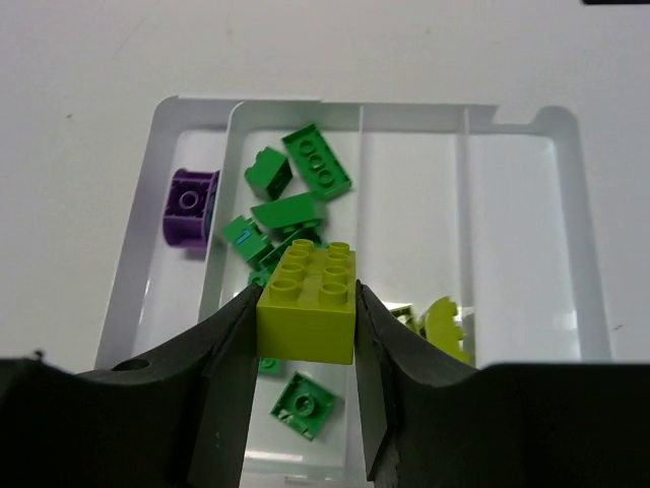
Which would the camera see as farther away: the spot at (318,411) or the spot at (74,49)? The spot at (74,49).
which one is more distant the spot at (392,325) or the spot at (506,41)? The spot at (506,41).
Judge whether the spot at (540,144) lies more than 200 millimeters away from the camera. Yes.
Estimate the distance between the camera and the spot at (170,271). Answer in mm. 316 millimeters.
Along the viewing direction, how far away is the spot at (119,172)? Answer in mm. 352 millimeters.
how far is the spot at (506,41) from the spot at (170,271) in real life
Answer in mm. 359 millimeters.
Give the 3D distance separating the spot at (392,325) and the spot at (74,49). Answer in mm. 463 millimeters.
